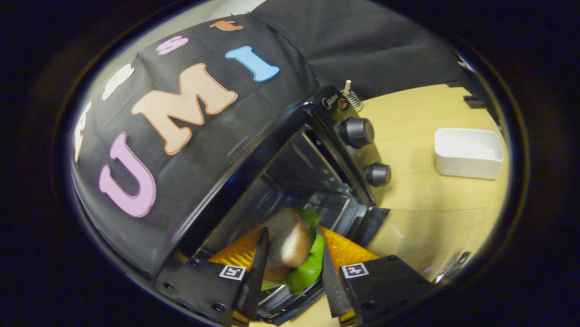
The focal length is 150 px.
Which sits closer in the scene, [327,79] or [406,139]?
[406,139]

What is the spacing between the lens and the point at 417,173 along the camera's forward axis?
0.596ft

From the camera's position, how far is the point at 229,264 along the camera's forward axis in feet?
0.220

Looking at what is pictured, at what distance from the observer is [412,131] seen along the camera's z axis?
0.823ft

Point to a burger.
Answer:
(295,243)

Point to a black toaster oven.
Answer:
(290,150)

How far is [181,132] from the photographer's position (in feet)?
1.292

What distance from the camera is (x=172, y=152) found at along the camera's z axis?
0.380 m

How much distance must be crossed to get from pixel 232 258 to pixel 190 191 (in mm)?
449

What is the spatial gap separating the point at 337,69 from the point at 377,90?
0.904ft

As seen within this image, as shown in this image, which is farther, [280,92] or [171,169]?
[280,92]

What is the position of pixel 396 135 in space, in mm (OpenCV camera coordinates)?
(248, -79, 283)

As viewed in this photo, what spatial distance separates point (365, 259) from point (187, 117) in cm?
57.8

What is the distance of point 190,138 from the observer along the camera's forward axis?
1.362 feet

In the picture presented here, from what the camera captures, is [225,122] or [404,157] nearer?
[404,157]

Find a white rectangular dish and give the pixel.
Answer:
[468,152]

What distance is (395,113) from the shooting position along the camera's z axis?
0.345 meters

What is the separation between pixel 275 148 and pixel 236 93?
53.7cm

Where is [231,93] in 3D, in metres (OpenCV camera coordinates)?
(-0.226, -0.310, 0.485)

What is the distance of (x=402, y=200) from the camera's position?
17.1cm

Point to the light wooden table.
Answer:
(423, 191)
